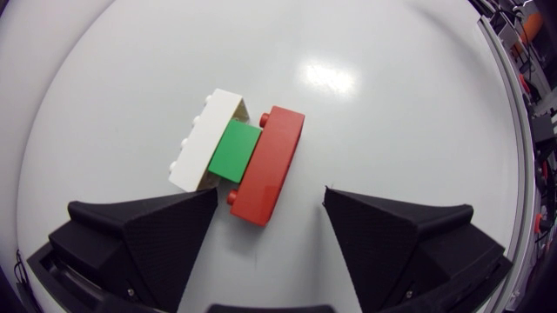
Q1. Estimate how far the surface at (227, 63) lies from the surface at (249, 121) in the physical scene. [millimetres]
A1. 61 millimetres.

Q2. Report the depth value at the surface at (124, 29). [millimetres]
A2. 210 millimetres.

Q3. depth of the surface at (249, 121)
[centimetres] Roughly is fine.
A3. 14 centimetres.

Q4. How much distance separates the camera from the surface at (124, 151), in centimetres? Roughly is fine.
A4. 14 centimetres.

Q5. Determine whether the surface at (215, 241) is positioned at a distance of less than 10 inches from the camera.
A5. Yes.

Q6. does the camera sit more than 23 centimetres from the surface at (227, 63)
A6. No.

